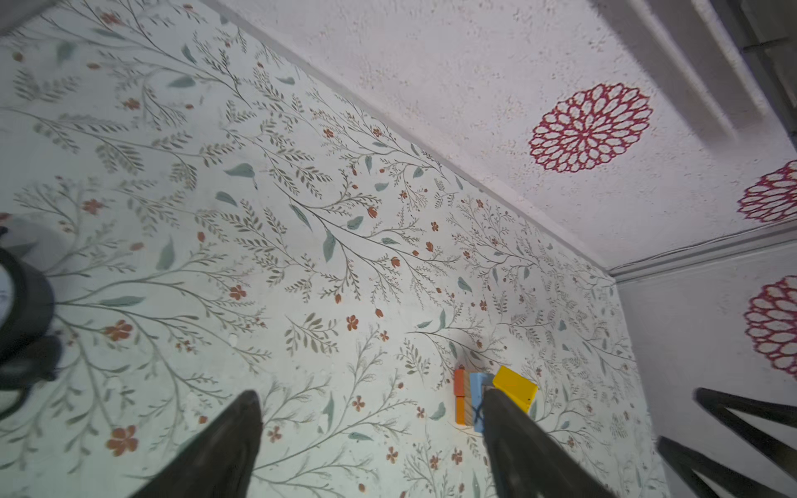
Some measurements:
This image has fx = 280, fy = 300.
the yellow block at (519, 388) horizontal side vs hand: Right.
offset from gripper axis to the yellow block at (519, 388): 17 centimetres right, then 19 centimetres down.
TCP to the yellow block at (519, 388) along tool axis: 15 centimetres.
